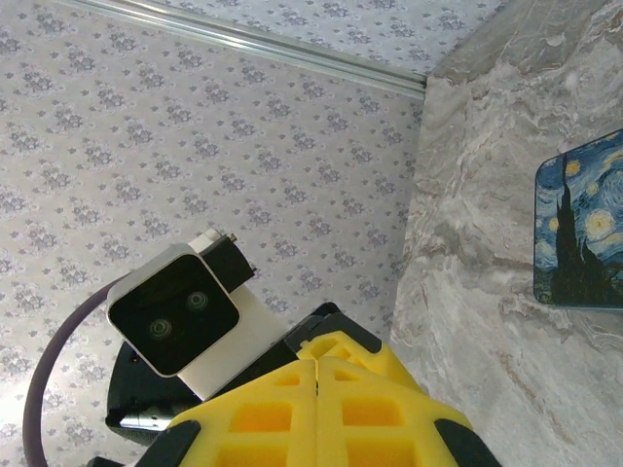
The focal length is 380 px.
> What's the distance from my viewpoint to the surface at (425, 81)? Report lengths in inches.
32.2
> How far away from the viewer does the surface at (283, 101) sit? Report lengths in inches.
30.9
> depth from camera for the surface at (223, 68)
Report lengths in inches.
30.0
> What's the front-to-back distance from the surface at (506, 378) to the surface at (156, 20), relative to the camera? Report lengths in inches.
11.6
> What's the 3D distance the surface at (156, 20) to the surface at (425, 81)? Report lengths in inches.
22.1
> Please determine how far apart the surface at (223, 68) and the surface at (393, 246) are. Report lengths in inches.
20.1
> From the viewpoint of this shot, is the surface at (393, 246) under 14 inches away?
no
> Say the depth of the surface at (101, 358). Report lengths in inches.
27.1
